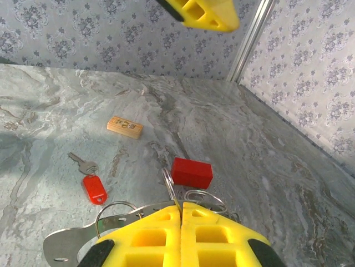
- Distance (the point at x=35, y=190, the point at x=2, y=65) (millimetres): 371
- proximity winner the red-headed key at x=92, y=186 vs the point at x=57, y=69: red-headed key at x=92, y=186
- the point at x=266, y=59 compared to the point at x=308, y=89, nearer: point at x=308, y=89
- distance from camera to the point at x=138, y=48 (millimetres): 634
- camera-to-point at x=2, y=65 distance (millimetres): 477
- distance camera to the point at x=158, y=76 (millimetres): 651
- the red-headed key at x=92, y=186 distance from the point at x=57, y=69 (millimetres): 375
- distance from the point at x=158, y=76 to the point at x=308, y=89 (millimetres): 431
